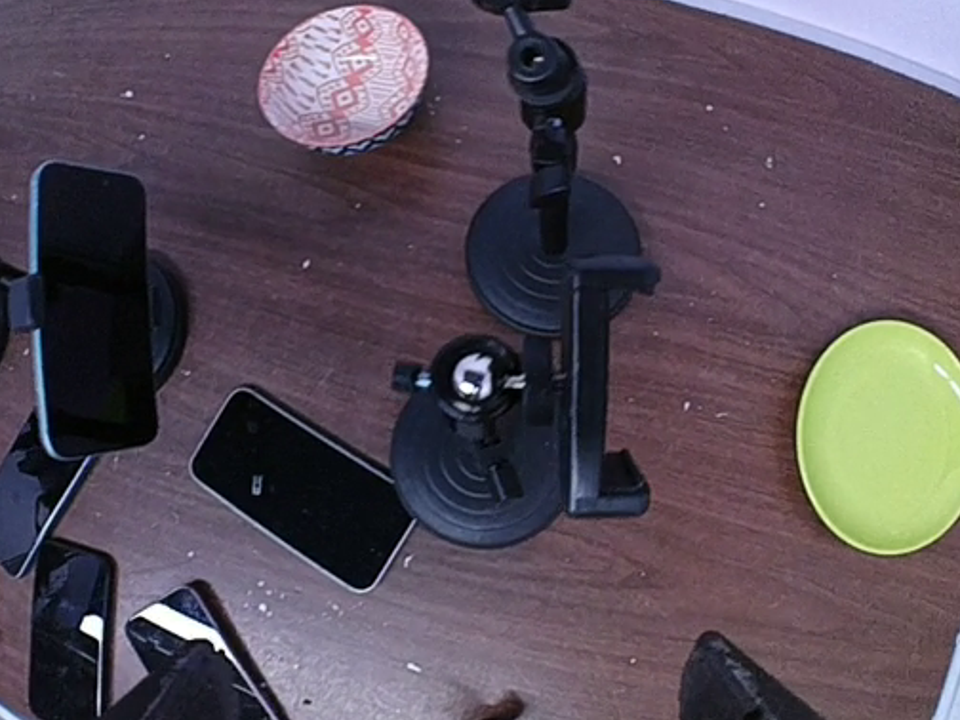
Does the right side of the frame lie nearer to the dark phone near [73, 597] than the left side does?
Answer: no
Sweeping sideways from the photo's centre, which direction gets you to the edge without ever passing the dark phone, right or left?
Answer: right
